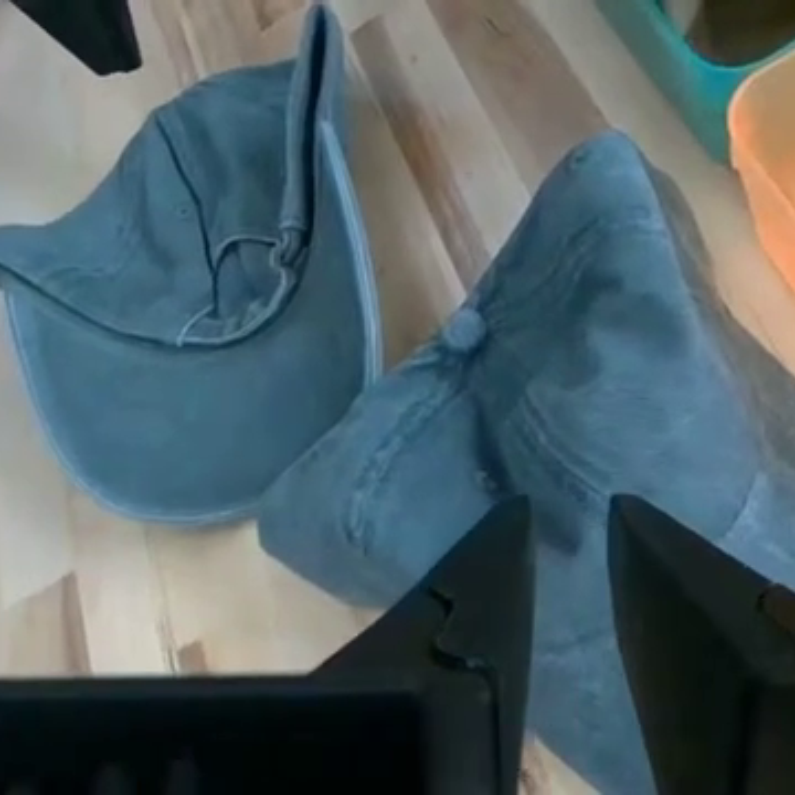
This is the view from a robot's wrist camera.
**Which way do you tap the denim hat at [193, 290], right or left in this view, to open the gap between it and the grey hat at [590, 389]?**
left

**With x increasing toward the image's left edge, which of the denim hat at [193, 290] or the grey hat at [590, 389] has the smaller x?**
the grey hat

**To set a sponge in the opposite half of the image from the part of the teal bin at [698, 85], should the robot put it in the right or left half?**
left

